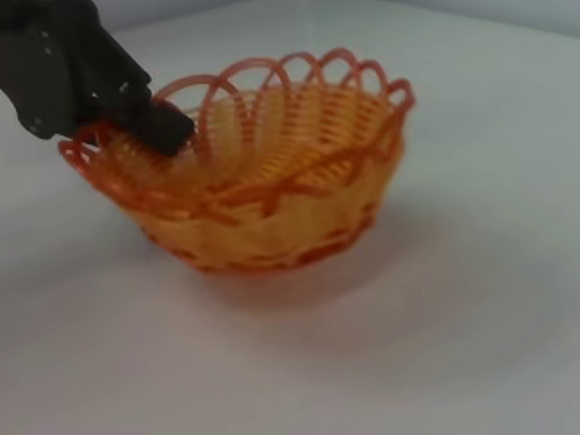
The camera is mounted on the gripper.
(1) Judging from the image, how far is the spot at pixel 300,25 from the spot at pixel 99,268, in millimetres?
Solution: about 412 millimetres
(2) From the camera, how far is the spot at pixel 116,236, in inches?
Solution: about 20.0 inches
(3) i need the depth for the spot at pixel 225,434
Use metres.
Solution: about 0.347 metres
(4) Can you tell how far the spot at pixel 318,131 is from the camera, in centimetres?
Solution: about 47.9 centimetres
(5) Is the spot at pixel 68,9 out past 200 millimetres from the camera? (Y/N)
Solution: Y
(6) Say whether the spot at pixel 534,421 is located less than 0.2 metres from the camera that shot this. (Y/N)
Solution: N
